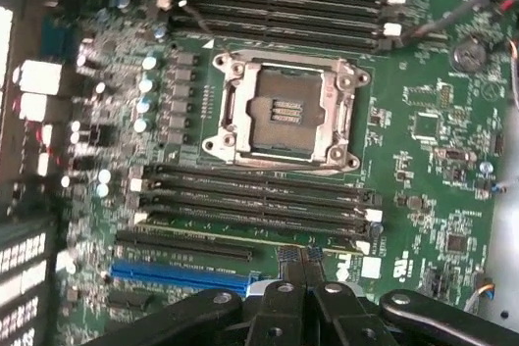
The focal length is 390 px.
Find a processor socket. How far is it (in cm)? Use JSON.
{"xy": [286, 107], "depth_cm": 25.4}
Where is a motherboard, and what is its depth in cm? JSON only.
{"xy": [260, 114], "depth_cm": 25.2}
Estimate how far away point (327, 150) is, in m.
0.250
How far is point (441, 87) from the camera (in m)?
0.253
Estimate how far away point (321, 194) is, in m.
0.251
